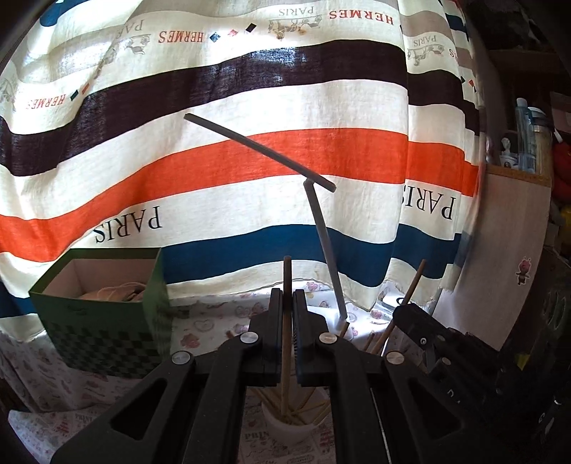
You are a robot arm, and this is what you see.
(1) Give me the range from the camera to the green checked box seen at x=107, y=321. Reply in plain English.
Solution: Along the camera's viewing axis, the green checked box seen at x=107, y=321 is 156 mm out.
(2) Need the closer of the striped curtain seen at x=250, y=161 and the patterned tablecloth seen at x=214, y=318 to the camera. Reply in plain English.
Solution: Looking at the striped curtain seen at x=250, y=161 and the patterned tablecloth seen at x=214, y=318, the camera sits closer to the striped curtain.
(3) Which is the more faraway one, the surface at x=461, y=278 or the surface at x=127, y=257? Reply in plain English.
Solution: Checking the surface at x=461, y=278 against the surface at x=127, y=257, the farther from the camera turns out to be the surface at x=461, y=278.
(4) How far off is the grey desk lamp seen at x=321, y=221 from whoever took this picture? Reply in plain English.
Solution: From where the picture was taken, the grey desk lamp seen at x=321, y=221 is about 276 mm away.
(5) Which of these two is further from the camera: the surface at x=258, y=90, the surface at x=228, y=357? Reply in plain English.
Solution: Of the surface at x=258, y=90 and the surface at x=228, y=357, the one farther from the camera is the surface at x=258, y=90.
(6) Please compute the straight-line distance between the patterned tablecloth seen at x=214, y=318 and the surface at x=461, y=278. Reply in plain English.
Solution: Measured point to point, the patterned tablecloth seen at x=214, y=318 and the surface at x=461, y=278 are 482 mm apart.
